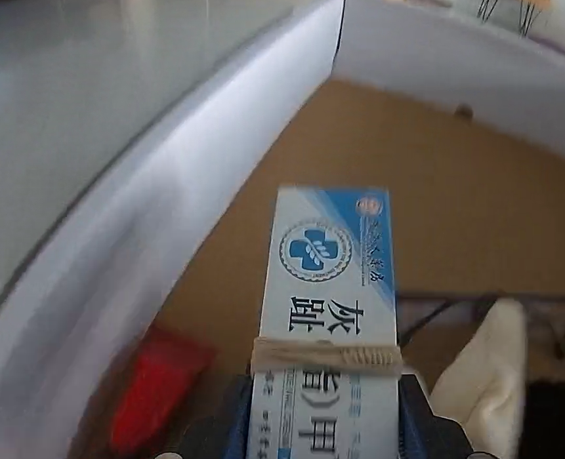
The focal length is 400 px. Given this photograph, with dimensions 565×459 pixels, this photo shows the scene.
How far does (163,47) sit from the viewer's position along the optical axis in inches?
68.89

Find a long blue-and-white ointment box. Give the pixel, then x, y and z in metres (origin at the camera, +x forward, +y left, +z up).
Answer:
(330, 301), at (0.113, -0.013, -0.020)

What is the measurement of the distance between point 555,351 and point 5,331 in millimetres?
299

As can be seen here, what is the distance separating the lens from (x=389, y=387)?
0.097 metres

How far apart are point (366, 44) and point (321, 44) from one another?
0.056 metres

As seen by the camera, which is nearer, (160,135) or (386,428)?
(386,428)

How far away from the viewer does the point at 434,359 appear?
21.4cm

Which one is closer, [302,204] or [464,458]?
[464,458]

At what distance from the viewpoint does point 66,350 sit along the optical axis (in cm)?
15.1

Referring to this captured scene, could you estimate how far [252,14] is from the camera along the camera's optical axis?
2011mm

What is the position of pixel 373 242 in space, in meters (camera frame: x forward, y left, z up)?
(0.124, -0.028, -0.004)

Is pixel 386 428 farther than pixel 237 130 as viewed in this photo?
No

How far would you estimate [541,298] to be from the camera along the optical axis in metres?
0.240

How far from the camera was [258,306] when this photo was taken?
0.774ft

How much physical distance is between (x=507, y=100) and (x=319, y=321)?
13.91 inches

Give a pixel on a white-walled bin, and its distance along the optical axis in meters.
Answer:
(120, 197), 0.167 meters

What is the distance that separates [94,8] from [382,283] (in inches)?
117.62

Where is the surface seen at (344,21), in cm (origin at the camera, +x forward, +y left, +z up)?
(37.1, -5.7, 21.3)

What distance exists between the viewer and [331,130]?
1.137 feet
